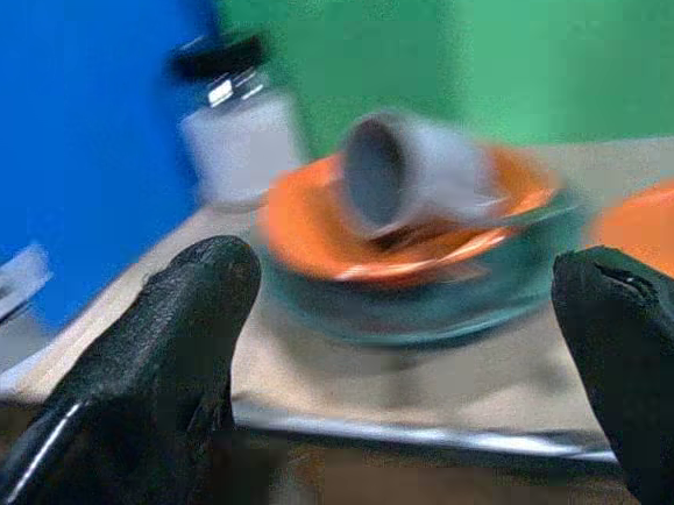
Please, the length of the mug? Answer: 97 millimeters
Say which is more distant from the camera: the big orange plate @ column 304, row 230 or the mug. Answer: the big orange plate
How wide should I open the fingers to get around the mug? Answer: 67 millimeters
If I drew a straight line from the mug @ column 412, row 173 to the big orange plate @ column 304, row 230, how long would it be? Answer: 96 millimeters
